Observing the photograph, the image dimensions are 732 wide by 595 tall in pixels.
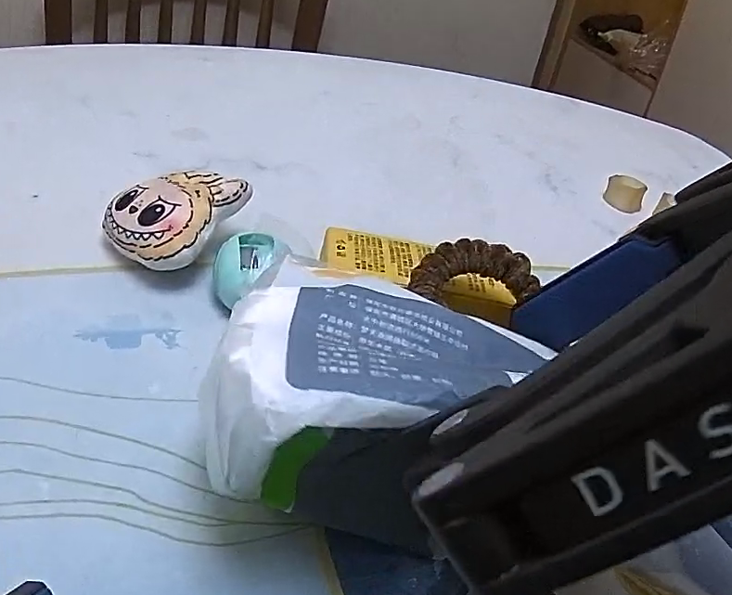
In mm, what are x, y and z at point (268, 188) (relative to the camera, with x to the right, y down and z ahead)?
(-47, -55, 342)

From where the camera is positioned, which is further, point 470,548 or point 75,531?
point 75,531

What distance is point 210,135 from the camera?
1.247ft

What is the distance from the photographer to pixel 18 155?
12.90 inches

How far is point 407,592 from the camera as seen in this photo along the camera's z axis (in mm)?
177

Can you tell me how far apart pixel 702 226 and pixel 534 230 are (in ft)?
0.692

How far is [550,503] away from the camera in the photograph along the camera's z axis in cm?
7.7

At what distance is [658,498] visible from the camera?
7.2 cm

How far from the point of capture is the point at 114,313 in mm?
242

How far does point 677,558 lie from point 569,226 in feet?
0.731

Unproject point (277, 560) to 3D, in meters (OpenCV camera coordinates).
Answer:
(-0.023, 0.070, 0.176)

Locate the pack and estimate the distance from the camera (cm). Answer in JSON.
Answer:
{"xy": [336, 380], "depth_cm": 13.9}

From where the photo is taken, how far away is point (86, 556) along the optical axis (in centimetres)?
16.1

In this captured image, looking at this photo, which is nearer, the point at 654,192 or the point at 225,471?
the point at 225,471

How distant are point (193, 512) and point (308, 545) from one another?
3.4cm

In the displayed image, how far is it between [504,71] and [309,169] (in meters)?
1.158

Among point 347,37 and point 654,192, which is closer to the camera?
point 654,192

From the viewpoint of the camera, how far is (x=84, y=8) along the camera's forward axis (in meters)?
0.972
